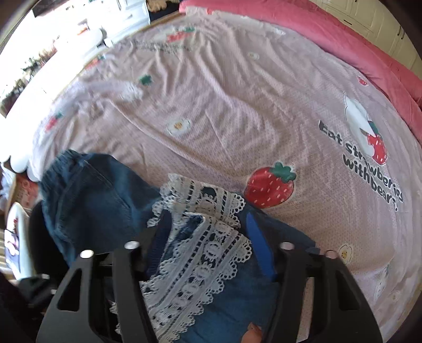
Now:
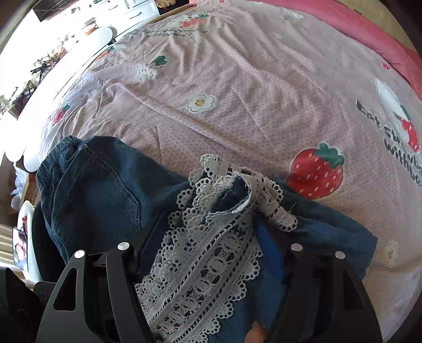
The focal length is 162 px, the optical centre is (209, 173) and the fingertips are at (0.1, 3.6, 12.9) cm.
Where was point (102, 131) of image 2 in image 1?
[96, 146]
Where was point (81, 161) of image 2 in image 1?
[83, 174]
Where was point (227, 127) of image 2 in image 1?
[198, 149]
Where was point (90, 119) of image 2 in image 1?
[83, 131]
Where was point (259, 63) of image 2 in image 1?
[232, 88]
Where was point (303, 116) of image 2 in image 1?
[263, 138]
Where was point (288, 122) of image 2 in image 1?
[249, 145]
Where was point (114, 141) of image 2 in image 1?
[109, 158]
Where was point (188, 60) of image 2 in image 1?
[171, 81]
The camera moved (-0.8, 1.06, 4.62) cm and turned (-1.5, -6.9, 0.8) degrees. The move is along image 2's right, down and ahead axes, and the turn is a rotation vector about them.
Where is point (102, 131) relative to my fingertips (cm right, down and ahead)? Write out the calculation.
Match in image 1: (96, 146)
Lens distortion: too large to triangulate
Depth ≈ 19.5 cm
Right of the camera ≈ -15.9 cm
Down from the camera ≈ -6.2 cm
Offset = (right, down, depth) − fingertips = (-15.9, -6.2, 19.5) − (0.1, 3.6, 12.9) = (-16.0, -9.8, 6.6) cm
Is that point where the fingertips would close? no
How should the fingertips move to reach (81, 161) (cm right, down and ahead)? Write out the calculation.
Match in image 1: (83, 174)
Lens distortion: too large to triangulate
Depth ≈ 12.2 cm
Right of the camera ≈ -12.6 cm
Down from the camera ≈ -1.2 cm
Offset = (right, down, depth) − fingertips = (-12.6, -1.2, 12.2) − (0.1, 3.6, 12.9) = (-12.7, -4.8, -0.7) cm
Is that point where the fingertips would close? no
